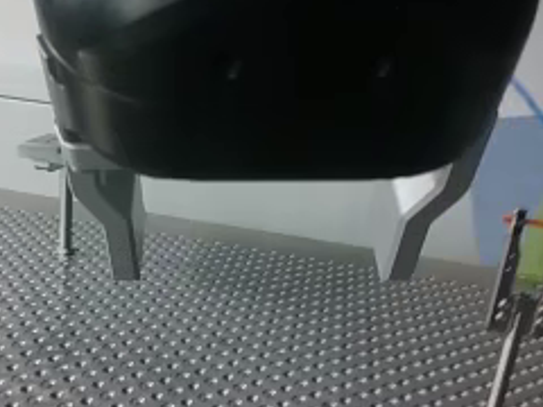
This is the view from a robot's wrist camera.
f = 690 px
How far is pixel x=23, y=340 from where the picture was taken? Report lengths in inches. 18.7
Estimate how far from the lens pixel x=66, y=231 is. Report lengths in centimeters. 63.3
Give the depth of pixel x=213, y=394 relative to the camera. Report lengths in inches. 17.5
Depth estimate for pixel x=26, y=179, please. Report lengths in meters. 1.291
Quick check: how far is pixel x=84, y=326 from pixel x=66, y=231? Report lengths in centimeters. 15.1
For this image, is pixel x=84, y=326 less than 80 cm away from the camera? yes
